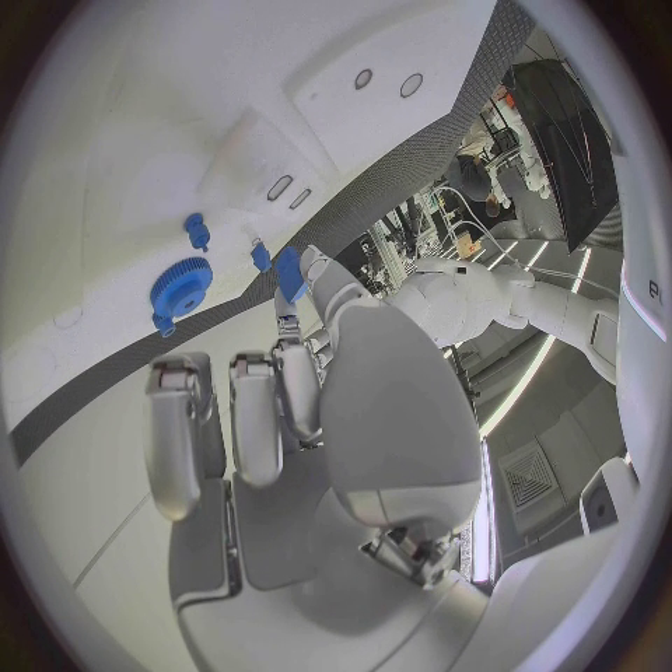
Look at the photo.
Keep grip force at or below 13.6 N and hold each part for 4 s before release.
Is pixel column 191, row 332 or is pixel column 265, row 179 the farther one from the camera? Pixel column 191, row 332
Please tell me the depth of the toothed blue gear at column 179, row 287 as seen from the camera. 0.130 metres
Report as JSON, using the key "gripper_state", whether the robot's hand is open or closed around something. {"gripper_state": "closed"}
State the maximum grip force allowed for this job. The maximum grip force allowed is 13.6 N.
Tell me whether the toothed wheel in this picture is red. No, the toothed wheel is blue.
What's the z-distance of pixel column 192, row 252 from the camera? 0.126 metres
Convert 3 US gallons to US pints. 24 US pints
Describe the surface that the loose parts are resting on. A smooth white surface
